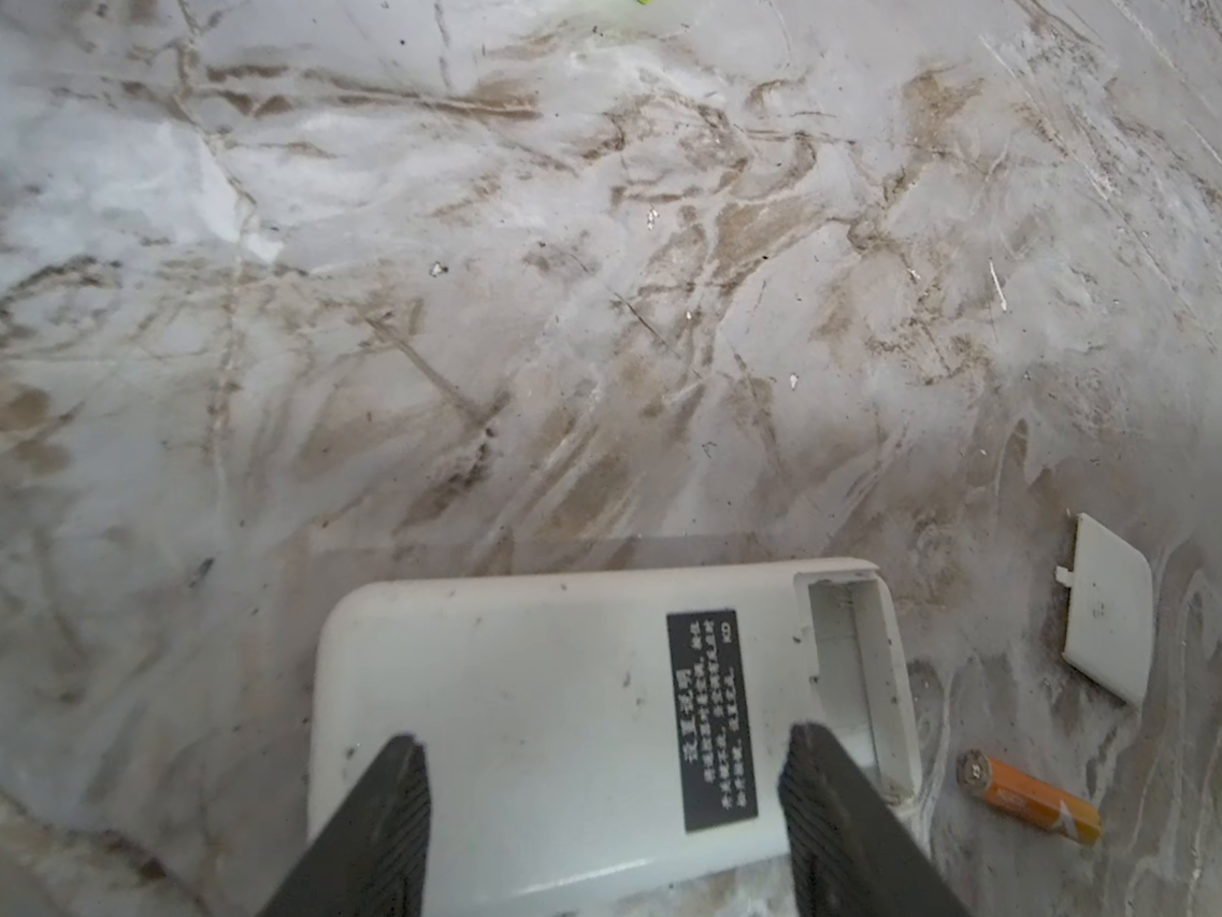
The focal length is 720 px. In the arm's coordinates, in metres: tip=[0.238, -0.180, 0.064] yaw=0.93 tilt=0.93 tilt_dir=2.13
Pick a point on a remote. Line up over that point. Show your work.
Remote: at (536, 692)
Spot straight below the gripper: (494, 755)
Error right in the picture ≈ 0.008 m
Error up in the picture ≈ 0.010 m
Picture right, in the arm's axes = (cos(yaw), sin(yaw)) = (cos(0.93), sin(0.93)) = (0.598, 0.802)
Picture up, in the arm's axes = (-sin(yaw), cos(yaw)) = (-0.802, 0.598)
Move = error right × picture right + error up × picture up = 0.008 × (0.598, 0.802) + 0.010 × (-0.802, 0.598) = (-0.003, 0.012) m
Target = tip + move = (0.238, -0.180) + (-0.003, 0.012) = (0.235, -0.168) m
Distance to move = √((-0.003)² + 0.012²) = 0.012 m
Lined up before moving (within 0.02 m)? 0.012 < 0.02, so yes
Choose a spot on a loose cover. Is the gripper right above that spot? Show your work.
Loose cover: at (1106, 625)
Spot straight below the gripper: (494, 755)
Error right in the picture ≈ 0.201 m
Error up in the picture ≈ 0.024 m
Picture right, in the arm's axes = (cos(yaw), sin(yaw)) = (cos(0.93), sin(0.93)) = (0.598, 0.802)
Picture up, in the arm's axes = (-sin(yaw), cos(yaw)) = (-0.802, 0.598)
Move = error right × picture right + error up × picture up = 0.201 × (0.598, 0.802) + 0.024 × (-0.802, 0.598) = (0.101, 0.176) m
Target = tip + move = (0.238, -0.180) + (0.101, 0.176) = (0.339, -0.004) m
Distance to move = √(0.101² + 0.176²) = 0.203 m
Lined up (within 0.02 m)? 0.203 ≥ 0.02, so no
